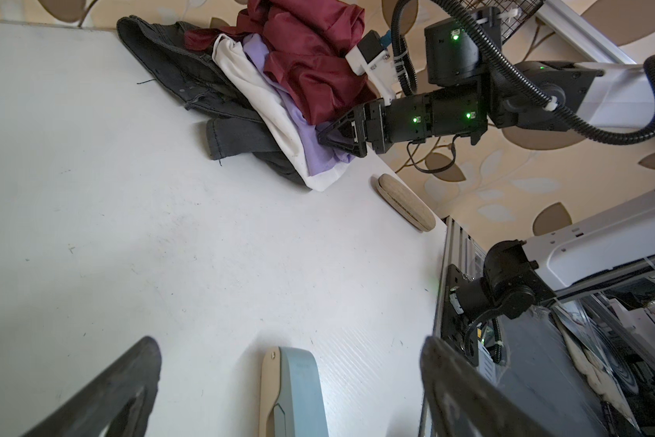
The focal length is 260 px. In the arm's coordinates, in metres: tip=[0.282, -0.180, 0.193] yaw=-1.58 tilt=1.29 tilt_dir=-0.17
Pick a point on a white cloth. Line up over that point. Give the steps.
White cloth: pixel (228, 55)
Where the gripper would land: (180, 425)
Gap right in the picture ≈ -0.064 m (measured parallel to the ground, though from here the point appears right of the landing spot)
Gap up in the picture ≈ 0.395 m
Picture right, in the arm's axes = (cos(yaw), sin(yaw)) = (cos(-1.58), sin(-1.58)) = (-0.009, -1.000)
Picture up, in the arm's axes = (-sin(yaw), cos(yaw)) = (1.000, -0.009)
Move = gap right × picture right + gap up × picture up = -0.064 × (-0.009, -1.000) + 0.395 × (1.000, -0.009) = (0.396, 0.060) m
Target = tip + move = (0.282, -0.180) + (0.396, 0.060) = (0.678, -0.120) m
Length of the move = √(0.396² + 0.060²) = 0.401 m
Lined up before moving (within 0.02 m)? 0.401 ≥ 0.02, so no
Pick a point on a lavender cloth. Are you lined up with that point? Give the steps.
Lavender cloth: pixel (322, 156)
Where the gripper would land: (180, 425)
Gap right in the picture ≈ 0.120 m
Gap up in the picture ≈ 0.319 m
Picture right, in the arm's axes = (cos(yaw), sin(yaw)) = (cos(-1.58), sin(-1.58)) = (-0.009, -1.000)
Picture up, in the arm's axes = (-sin(yaw), cos(yaw)) = (1.000, -0.009)
Move = gap right × picture right + gap up × picture up = 0.120 × (-0.009, -1.000) + 0.319 × (1.000, -0.009) = (0.318, -0.123) m
Target = tip + move = (0.282, -0.180) + (0.318, -0.123) = (0.600, -0.303) m
Length of the move = √(0.318² + (-0.123)²) = 0.341 m
Lined up (within 0.02 m)? 0.341 ≥ 0.02, so no
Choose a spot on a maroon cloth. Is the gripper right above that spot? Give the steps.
Maroon cloth: pixel (311, 27)
Where the gripper would land: (180, 425)
Gap right in the picture ≈ 0.037 m
Gap up in the picture ≈ 0.438 m
Picture right, in the arm's axes = (cos(yaw), sin(yaw)) = (cos(-1.58), sin(-1.58)) = (-0.009, -1.000)
Picture up, in the arm's axes = (-sin(yaw), cos(yaw)) = (1.000, -0.009)
Move = gap right × picture right + gap up × picture up = 0.037 × (-0.009, -1.000) + 0.438 × (1.000, -0.009) = (0.438, -0.041) m
Target = tip + move = (0.282, -0.180) + (0.438, -0.041) = (0.720, -0.221) m
Length of the move = √(0.438² + (-0.041)²) = 0.440 m
Lined up (within 0.02 m)? 0.440 ≥ 0.02, so no
